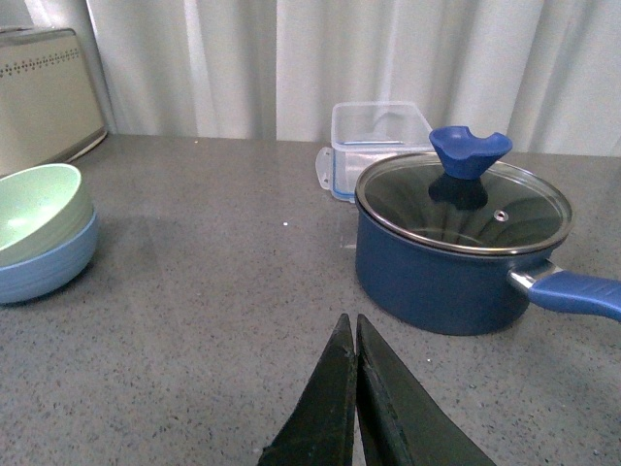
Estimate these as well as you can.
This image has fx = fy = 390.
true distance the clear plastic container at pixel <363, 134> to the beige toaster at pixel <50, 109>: 19.2 inches
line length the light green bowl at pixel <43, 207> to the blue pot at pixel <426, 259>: 14.8 inches
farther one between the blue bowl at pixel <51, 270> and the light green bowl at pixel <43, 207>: The light green bowl
